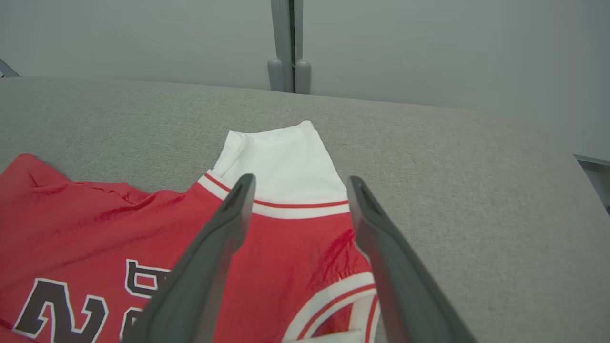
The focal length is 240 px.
1. Estimate depth: the spot at x=260, y=145. (Unit: inches) No need to be exact. Return JSON.
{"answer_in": 10}
2. Compare the depth of the spot at x=497, y=148 and the spot at x=519, y=69. Which is farther? Return JSON.
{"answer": "spot at x=519, y=69"}
3. What is the Euclidean distance between the spot at x=449, y=90 and the spot at x=260, y=145 in inches? No need to be exact. Return JSON.
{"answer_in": 21}
4. Am I right that the spot at x=168, y=77 is closer to the camera than the spot at x=302, y=328, or not? Return JSON.
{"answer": false}
5. Need depth of the spot at x=448, y=282 from the camera. (Unit: inches) No need to be exact. Return JSON.
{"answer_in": 8}
